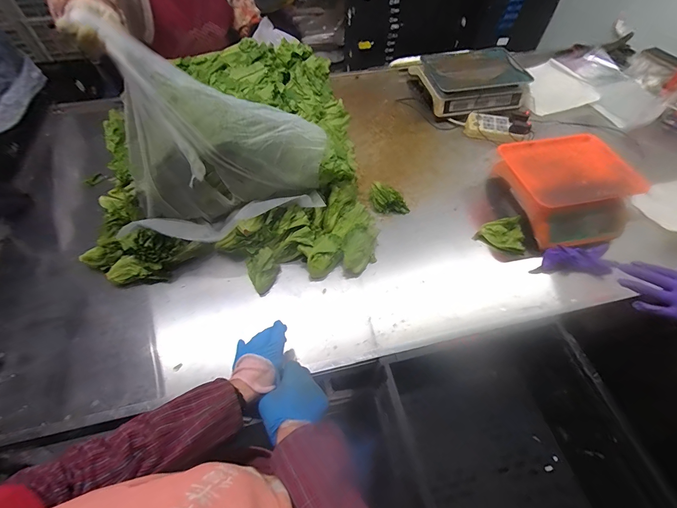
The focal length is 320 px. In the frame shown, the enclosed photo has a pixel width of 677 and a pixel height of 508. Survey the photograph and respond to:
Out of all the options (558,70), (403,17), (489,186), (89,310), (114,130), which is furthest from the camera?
(403,17)

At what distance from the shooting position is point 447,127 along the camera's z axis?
111.3 cm

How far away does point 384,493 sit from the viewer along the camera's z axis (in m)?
0.68

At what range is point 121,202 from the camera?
2.513 ft

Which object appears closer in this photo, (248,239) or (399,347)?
(399,347)

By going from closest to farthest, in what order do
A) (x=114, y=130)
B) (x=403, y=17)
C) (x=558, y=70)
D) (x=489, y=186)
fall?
(x=114, y=130)
(x=489, y=186)
(x=558, y=70)
(x=403, y=17)

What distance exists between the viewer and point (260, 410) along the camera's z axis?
457 millimetres

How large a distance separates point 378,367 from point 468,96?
0.96m

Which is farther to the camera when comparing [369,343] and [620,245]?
[620,245]

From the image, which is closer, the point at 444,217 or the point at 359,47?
the point at 444,217

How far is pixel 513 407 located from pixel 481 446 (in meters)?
0.12

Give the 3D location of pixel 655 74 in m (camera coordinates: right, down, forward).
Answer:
(1.195, -0.676, 1.213)

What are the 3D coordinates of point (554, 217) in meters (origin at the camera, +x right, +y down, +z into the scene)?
(0.517, -0.088, 0.770)

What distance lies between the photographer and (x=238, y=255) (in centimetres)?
77.6

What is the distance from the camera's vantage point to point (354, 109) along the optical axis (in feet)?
3.78

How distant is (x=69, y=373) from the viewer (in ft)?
2.13

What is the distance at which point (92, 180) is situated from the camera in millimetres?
965

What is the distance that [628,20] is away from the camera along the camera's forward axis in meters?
1.39

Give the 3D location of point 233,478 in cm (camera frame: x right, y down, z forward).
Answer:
(-9.7, 20.8, 29.8)

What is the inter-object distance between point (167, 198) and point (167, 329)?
0.29 m

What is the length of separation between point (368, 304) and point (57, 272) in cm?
77.9

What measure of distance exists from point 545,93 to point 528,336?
0.98 metres

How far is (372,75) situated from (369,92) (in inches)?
5.86
